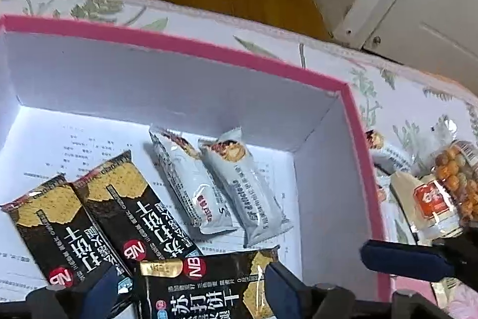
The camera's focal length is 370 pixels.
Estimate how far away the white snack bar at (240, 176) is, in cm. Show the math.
Actual span ≈ 10.0 cm
Opposite edges: (220, 136), (270, 237)
Apparent span = sqrt((270 - 220)^2 + (237 - 136)^2) = 113 px
Depth = focal length * actual span / apparent span = 370 * 10.0 / 113 = 32.7 cm
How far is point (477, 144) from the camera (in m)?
0.47
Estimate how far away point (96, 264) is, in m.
0.26
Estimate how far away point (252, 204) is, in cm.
30.1
